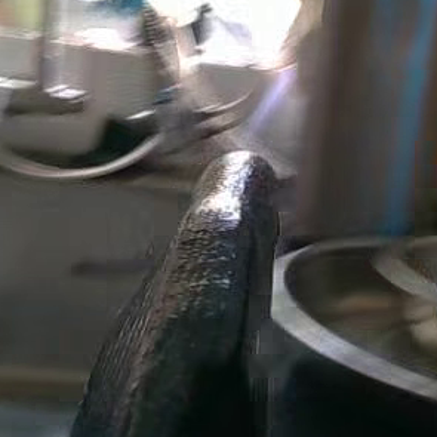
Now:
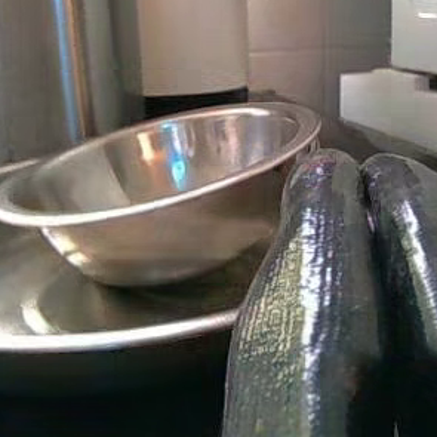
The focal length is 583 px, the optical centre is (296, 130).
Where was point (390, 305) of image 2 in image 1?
on the gripper
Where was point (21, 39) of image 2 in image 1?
[381, 145]
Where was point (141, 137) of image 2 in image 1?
out of view
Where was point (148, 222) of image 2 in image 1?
out of view
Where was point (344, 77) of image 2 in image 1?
out of view
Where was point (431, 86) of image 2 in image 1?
out of view
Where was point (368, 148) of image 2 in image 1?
out of view
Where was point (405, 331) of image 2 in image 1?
on the gripper
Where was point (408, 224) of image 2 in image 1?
on the gripper
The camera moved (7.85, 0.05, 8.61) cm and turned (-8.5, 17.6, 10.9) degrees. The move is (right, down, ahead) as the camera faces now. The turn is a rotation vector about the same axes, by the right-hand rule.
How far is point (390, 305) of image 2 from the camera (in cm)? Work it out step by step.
Same point in image 1: it moves with the camera, so can't triangulate
Depth ≈ 6.7 cm
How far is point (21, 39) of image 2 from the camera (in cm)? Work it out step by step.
Same point in image 1: (381, 145)
Lens distortion: small
Without the rotation = (381, 145) rotated by (8.5, -17.6, -10.9) degrees = (194, 59)
Disparity in x = 194 - 21 = 173 px
Pixels from centre = 194 - 296 = -102 px
Depth = (focal length · move right - pixels from centre · move ahead) / disparity = (583 · 7.85 - (-102) · 8.61) / 173 = (4576.55 - (-878.22)) / 173 = 5454.77 / 173 = 31.5 cm
